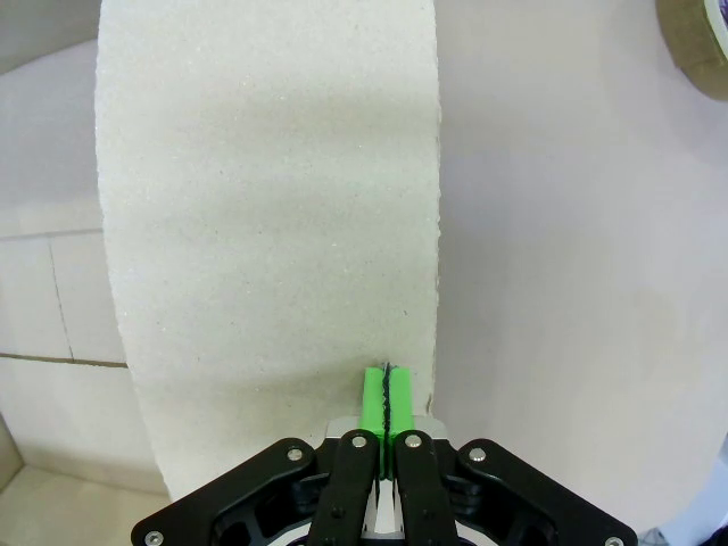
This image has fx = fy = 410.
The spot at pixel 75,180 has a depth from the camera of 20.9 cm.
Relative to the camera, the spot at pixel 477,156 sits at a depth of 21.7 cm.
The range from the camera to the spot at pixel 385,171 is 12.0 cm.
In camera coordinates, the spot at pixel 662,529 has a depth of 32.6 cm.
